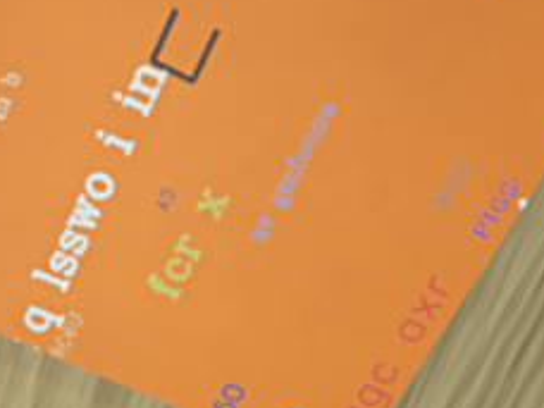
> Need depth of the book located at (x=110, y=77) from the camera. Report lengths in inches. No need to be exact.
8 in
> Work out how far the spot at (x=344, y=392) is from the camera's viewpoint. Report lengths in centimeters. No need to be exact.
23 cm
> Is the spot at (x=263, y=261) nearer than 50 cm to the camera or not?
yes
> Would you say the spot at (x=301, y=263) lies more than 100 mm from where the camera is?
yes
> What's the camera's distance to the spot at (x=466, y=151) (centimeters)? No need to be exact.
21 cm
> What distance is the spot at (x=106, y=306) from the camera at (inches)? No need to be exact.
8 in
